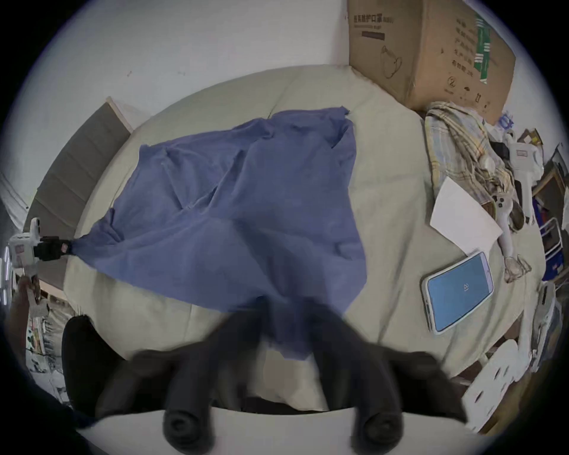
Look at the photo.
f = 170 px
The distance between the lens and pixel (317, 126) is 25.9 cm.
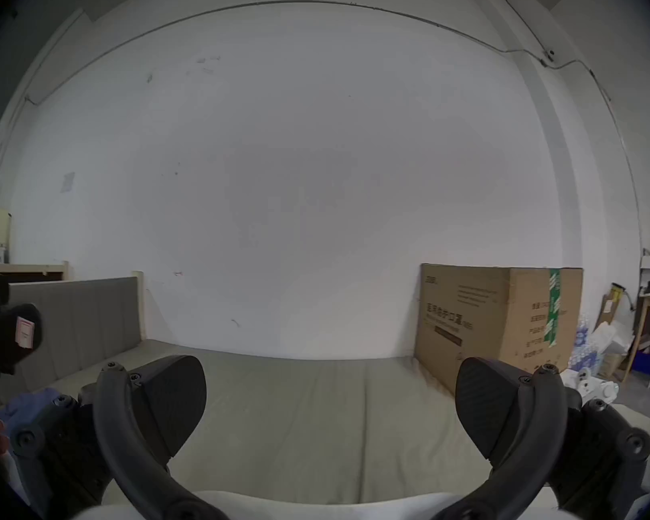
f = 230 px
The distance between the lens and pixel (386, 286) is 107.2 cm.
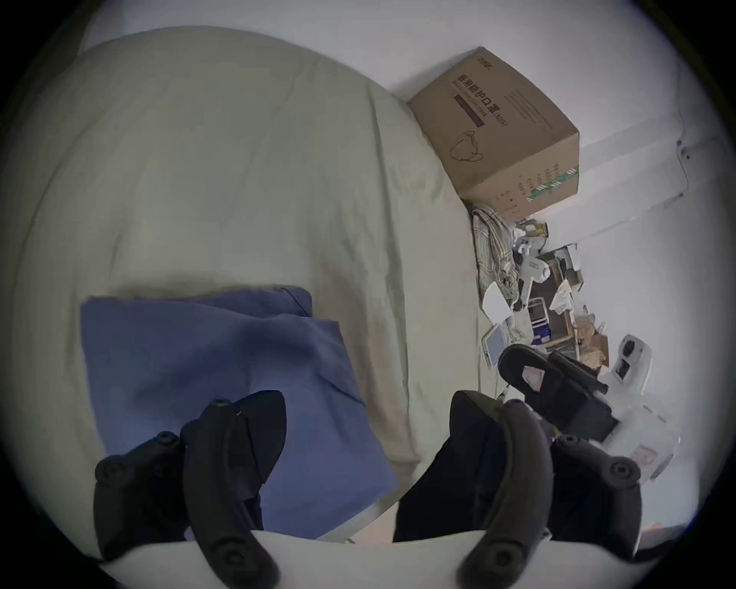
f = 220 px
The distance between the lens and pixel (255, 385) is 13.4 cm.
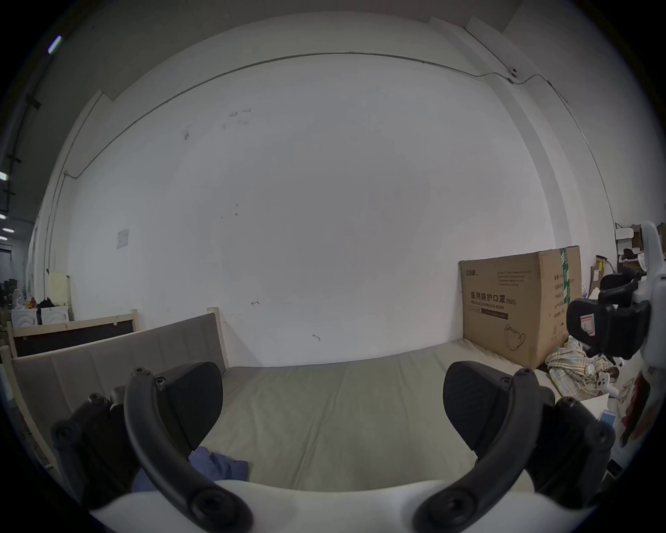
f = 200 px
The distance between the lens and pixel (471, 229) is 106.5 cm.
